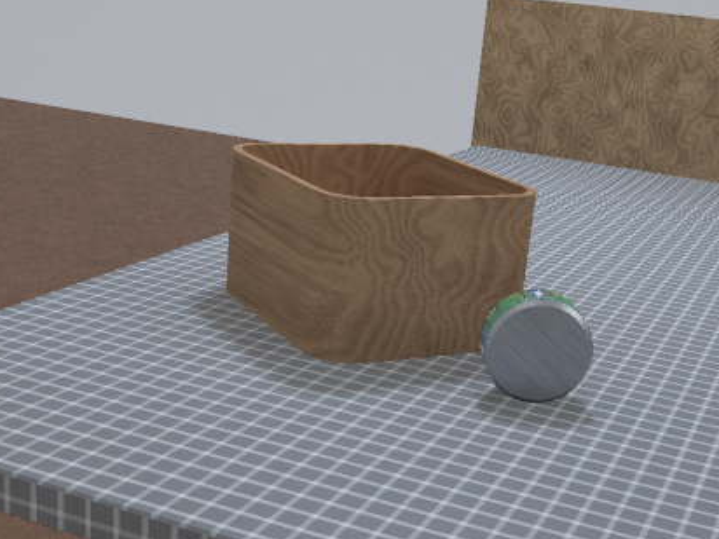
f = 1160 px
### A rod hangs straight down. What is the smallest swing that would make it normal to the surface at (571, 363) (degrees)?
90

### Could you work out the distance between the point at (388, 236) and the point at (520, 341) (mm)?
139

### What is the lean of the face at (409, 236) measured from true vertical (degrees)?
0

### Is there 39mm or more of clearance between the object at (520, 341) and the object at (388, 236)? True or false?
True

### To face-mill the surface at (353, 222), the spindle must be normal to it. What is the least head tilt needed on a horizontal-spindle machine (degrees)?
0

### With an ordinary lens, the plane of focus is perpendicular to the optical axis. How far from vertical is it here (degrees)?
15

